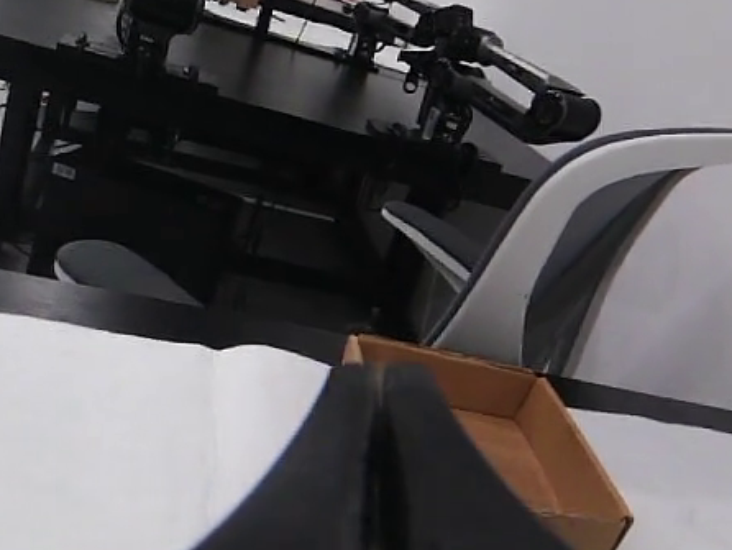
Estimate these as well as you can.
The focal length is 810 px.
- Depth order question: does the spot at pixel [197, 197] come after the spot at pixel [645, 399] going away from the camera?
a. Yes
b. No
- a
- Quick sanity check: the spot at pixel [71, 127] more than 4.8 m out from the camera?
a. No
b. Yes
- a
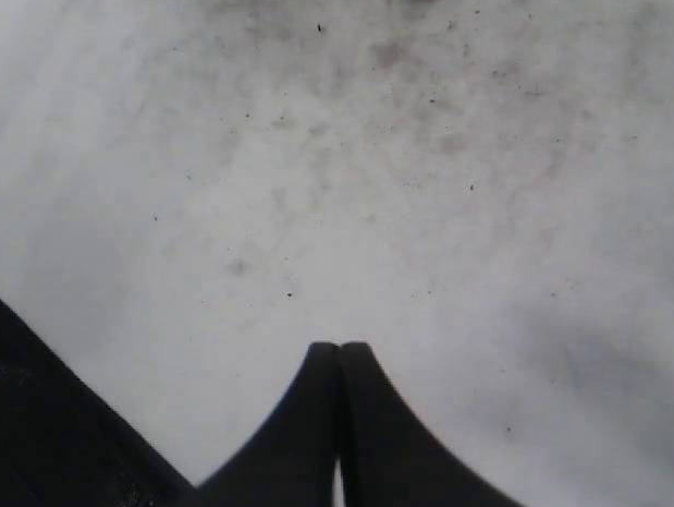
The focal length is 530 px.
- Depth order question: does the spot at pixel [149, 481] come after the spot at pixel [309, 195] going away from the camera?
a. Yes
b. No
- a
- Quick sanity check: the spot at pixel [583, 206] more than 0.5 m out from the camera?
a. Yes
b. No
- b
